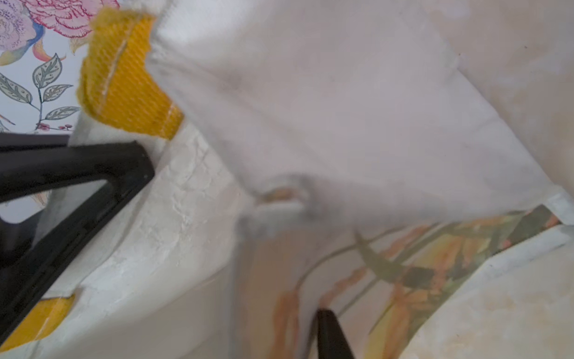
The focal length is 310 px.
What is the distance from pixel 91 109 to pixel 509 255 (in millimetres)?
255

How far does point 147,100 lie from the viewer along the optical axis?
0.330 ft

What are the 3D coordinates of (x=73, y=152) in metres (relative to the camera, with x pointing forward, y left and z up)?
(0.097, 0.065, 0.008)

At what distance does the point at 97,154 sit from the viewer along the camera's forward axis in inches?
3.97

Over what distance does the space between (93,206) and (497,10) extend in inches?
11.27

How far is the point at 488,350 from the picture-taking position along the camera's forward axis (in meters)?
0.22

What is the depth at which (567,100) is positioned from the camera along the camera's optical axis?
19.9cm

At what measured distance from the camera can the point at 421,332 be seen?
24.9 centimetres

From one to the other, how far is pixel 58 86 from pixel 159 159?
0.61 metres

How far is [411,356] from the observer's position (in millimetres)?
252

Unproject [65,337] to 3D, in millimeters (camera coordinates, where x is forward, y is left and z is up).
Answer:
(208, 139, -92)

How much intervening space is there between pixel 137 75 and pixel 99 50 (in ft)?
0.04

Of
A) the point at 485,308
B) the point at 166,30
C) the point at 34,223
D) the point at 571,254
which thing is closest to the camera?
the point at 166,30

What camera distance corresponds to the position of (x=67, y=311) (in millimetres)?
183

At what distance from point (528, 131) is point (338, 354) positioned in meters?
0.22

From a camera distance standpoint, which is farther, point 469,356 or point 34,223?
point 469,356

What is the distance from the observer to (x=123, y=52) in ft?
0.29

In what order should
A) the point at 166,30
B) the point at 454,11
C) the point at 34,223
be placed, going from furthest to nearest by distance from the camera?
1. the point at 454,11
2. the point at 34,223
3. the point at 166,30

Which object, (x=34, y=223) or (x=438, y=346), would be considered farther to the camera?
(x=438, y=346)

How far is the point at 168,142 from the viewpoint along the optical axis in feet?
0.38

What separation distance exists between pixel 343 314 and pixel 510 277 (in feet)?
0.57

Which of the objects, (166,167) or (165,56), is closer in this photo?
(165,56)

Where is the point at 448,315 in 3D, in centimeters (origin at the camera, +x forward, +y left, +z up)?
(23.8, -12.1, -9.4)
